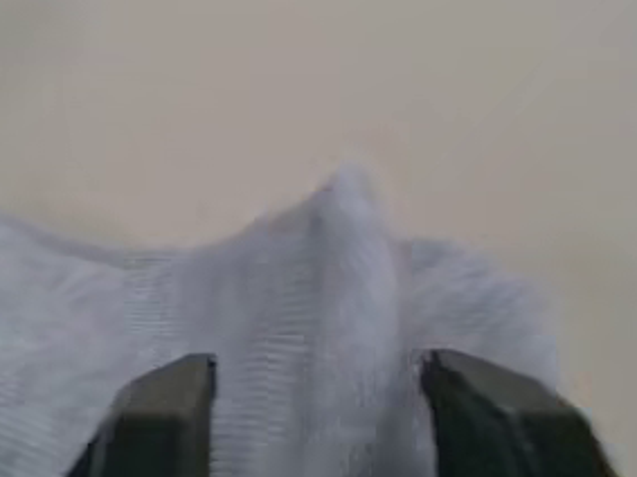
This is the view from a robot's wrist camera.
depth at the spot at (336, 298) (m) = 0.109
the spot at (77, 354) range from camera (m) = 0.139
front-most of the spot at (455, 394), the spot at (298, 302) = spot at (455, 394)
the spot at (341, 262) z distance from camera (m) = 0.113
the spot at (473, 313) distance from lens (m) = 0.120
the spot at (140, 289) depth from viewpoint (m) = 0.151
the spot at (341, 262) distance from the spot at (298, 302) (m) = 0.008
